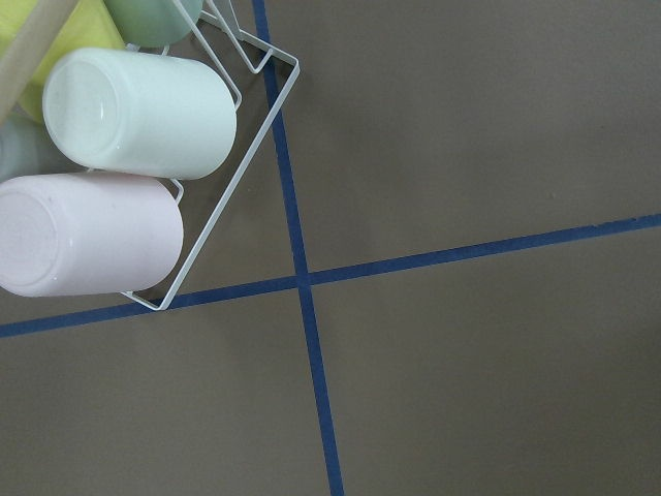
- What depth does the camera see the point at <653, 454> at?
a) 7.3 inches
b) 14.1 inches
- b
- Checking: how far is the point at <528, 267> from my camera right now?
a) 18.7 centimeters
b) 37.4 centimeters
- b
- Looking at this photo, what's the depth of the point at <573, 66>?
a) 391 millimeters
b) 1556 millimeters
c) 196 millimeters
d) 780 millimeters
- a
